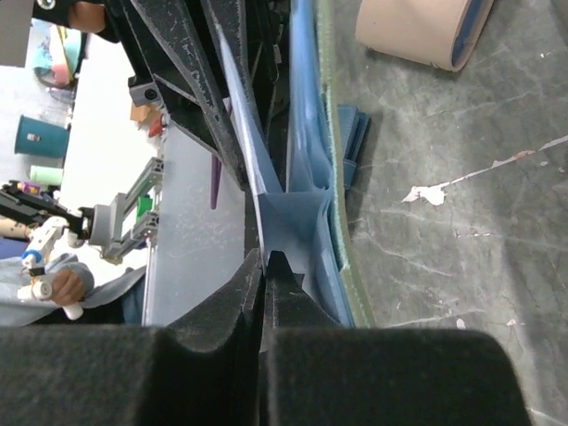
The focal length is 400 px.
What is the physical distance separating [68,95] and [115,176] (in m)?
0.694

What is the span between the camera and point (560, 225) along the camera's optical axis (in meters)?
0.190

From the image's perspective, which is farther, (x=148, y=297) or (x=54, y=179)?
(x=54, y=179)

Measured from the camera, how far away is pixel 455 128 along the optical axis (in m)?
0.249

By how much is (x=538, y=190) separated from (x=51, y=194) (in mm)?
2794

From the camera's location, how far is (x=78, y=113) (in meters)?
2.547

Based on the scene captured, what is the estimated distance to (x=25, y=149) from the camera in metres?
2.462

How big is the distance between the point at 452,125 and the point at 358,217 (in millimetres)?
97

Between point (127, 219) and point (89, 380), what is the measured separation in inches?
42.27

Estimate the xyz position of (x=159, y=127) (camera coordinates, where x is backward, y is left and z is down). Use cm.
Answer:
(-90.0, 27.9, -19.3)

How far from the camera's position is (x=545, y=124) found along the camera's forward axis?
202mm

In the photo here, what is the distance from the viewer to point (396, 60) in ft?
0.991

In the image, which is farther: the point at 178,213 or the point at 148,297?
the point at 148,297

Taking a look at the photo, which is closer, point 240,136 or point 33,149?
point 240,136

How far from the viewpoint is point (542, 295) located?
19.1 cm

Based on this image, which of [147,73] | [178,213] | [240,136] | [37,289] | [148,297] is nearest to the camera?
[240,136]

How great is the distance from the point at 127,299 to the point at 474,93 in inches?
41.72

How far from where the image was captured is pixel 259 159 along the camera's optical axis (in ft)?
0.417

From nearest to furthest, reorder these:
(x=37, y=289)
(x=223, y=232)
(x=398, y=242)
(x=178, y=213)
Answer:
1. (x=398, y=242)
2. (x=223, y=232)
3. (x=178, y=213)
4. (x=37, y=289)

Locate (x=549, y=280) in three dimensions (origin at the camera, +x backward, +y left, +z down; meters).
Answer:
(-0.190, -0.126, 0.032)

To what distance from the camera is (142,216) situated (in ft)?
2.741

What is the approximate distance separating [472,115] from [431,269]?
0.314 feet

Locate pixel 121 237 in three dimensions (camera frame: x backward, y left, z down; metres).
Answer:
(-1.015, 0.410, 0.062)
